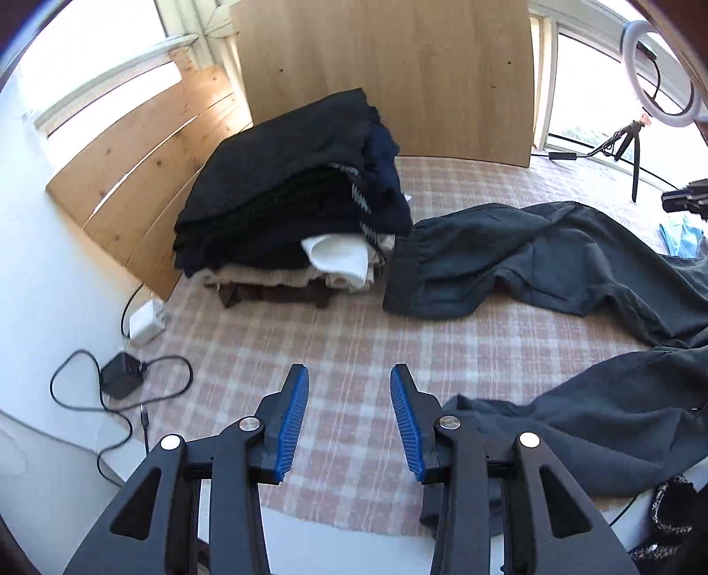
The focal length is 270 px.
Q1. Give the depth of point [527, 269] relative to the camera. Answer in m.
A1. Somewhere near 0.242 meters.

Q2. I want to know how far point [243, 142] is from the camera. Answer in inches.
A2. Maybe 8.8 inches.

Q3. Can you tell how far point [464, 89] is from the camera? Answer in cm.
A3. Roughly 31.7 centimeters from the viewpoint.

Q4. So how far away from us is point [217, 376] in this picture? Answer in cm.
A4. Estimated at 23.9 centimeters.

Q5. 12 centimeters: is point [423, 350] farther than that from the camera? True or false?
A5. True

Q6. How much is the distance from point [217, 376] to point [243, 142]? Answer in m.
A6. My estimate is 0.236 meters.

